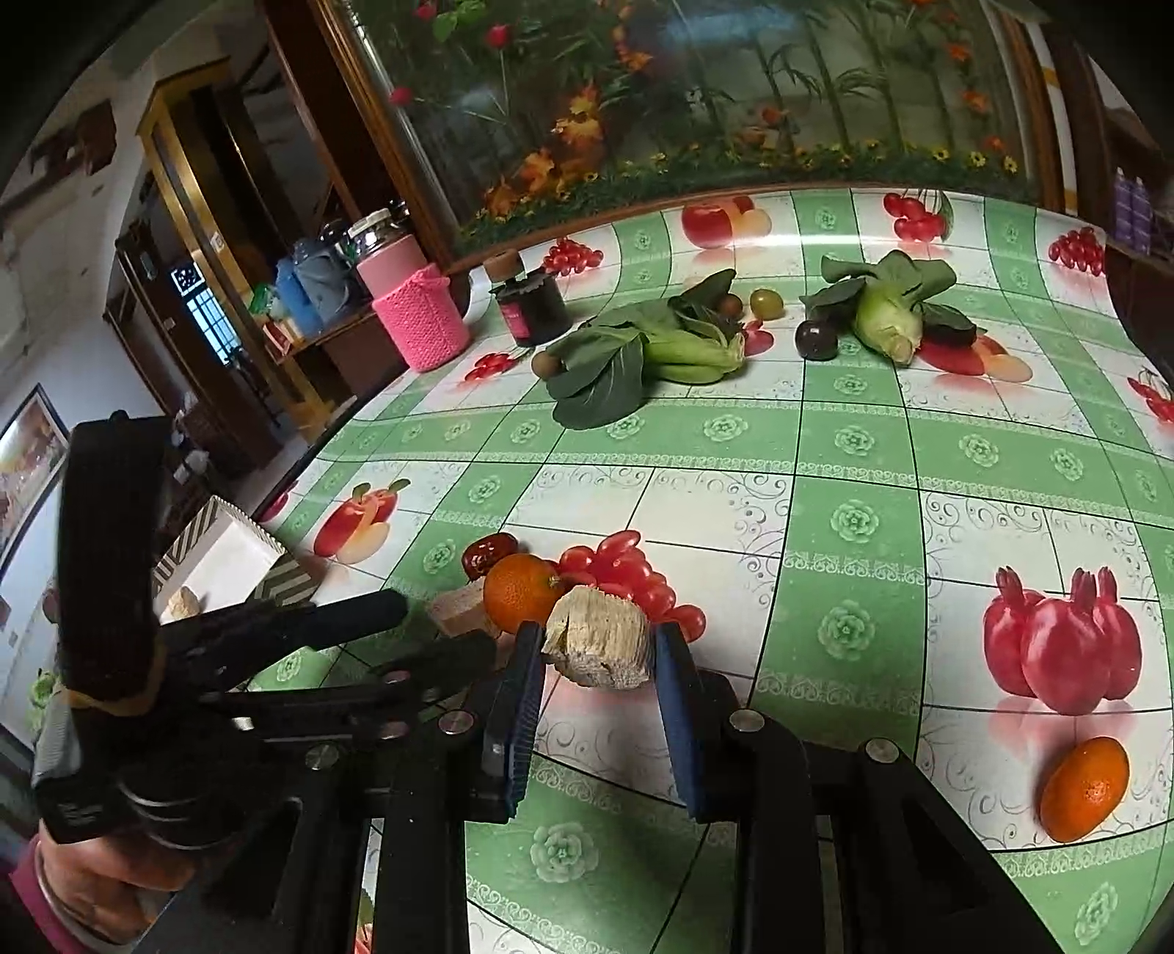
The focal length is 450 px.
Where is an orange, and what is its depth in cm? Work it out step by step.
Pixel: (523, 588)
Edge pixels: (499, 626), (541, 559)
Span in pixels = √((541 − 499)² + (626 − 559)²) = 79 px
True span ≈ 3.0 cm
Depth = focal length × true span ÷ span in pixels = 450 × 3.0 ÷ 79 = 17.1 cm
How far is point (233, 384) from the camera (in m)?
2.691
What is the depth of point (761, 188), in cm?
83.1
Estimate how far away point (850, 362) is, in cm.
23.4
